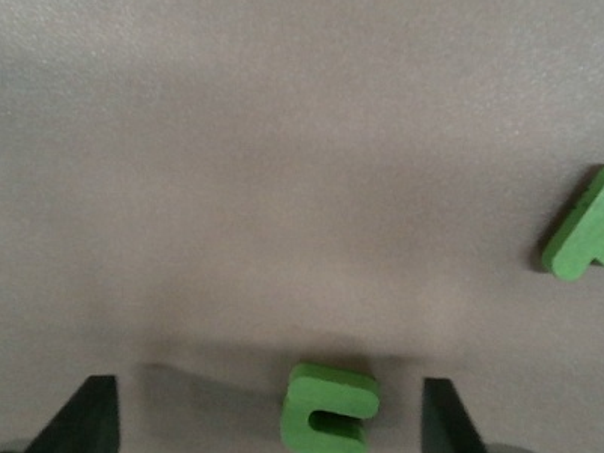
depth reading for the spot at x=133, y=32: 14.3 cm
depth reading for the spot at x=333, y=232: 15.2 cm
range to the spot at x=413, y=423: 16.2 cm
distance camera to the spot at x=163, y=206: 15.1 cm
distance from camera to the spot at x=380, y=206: 15.0 cm
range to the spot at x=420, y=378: 15.9 cm
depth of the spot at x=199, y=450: 16.5 cm
